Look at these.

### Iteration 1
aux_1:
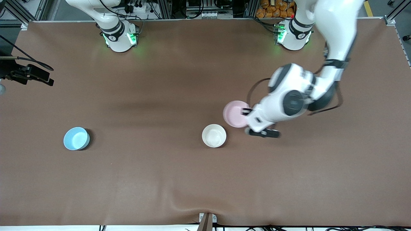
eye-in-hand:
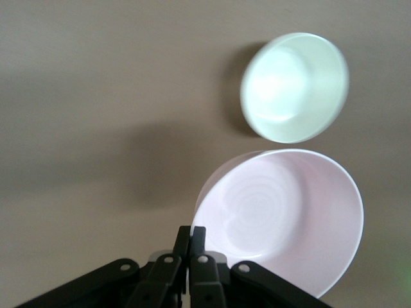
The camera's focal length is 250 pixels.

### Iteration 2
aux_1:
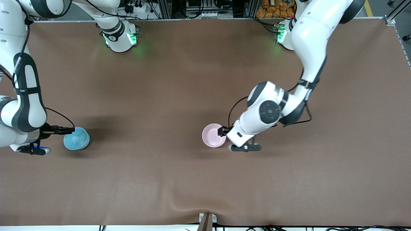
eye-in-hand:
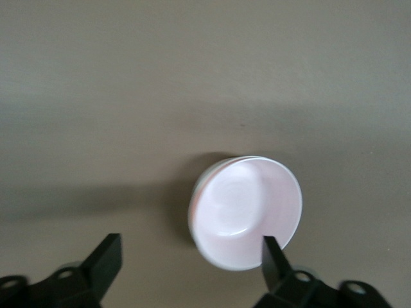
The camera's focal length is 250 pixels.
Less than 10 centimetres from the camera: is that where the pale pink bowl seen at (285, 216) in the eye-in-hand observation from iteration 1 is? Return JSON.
{"estimate": false}
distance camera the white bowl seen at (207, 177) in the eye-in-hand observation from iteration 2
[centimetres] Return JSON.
{"estimate_cm": 24.7}
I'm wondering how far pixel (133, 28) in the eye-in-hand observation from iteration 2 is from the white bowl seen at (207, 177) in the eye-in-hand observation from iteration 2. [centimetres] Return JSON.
{"estimate_cm": 16.0}
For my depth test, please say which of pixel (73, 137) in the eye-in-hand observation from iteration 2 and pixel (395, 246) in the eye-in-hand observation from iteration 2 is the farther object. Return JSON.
{"estimate": "pixel (395, 246) in the eye-in-hand observation from iteration 2"}
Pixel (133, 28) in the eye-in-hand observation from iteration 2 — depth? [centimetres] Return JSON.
{"estimate_cm": 23.6}
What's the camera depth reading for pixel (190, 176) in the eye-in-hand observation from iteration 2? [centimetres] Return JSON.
{"estimate_cm": 27.6}
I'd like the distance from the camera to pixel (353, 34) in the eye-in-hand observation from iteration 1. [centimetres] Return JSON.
{"estimate_cm": 29.3}
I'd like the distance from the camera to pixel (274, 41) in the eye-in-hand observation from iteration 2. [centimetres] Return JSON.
{"estimate_cm": 26.9}
